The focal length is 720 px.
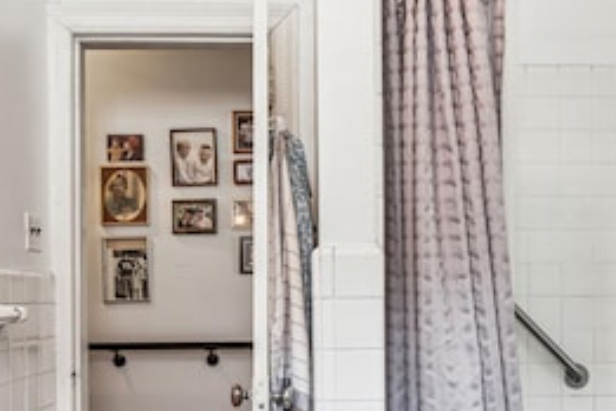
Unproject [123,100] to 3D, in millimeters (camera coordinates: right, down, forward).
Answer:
(-900, -500, 3754)

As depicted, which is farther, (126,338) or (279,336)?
(126,338)

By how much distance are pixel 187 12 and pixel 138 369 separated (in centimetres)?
189

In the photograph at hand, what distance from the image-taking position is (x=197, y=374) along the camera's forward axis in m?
3.58

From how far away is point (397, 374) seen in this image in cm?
185

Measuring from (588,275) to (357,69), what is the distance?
45.6 inches

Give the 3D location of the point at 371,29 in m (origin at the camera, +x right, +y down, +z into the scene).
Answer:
(0.14, -0.37, 1.61)

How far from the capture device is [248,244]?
11.8 ft

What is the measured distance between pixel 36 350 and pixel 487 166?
4.75 feet

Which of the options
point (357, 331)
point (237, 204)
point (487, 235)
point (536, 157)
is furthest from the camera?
point (237, 204)

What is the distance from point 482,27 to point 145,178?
216cm

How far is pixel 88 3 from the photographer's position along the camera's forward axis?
2.50 m

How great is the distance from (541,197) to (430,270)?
2.16 feet

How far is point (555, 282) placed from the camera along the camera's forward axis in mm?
2273

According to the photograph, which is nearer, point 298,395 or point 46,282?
point 298,395

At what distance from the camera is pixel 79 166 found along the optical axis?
2.49 m

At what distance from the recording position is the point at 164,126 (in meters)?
3.73

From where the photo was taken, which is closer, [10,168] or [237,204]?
[10,168]

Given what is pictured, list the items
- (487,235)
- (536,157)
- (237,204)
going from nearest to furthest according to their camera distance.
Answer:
1. (487,235)
2. (536,157)
3. (237,204)

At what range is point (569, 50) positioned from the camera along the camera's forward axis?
2370mm

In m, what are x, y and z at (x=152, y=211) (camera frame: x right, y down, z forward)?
(-0.76, 0.05, 3.69)

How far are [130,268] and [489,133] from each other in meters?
2.26

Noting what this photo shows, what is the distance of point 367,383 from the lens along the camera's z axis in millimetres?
1534
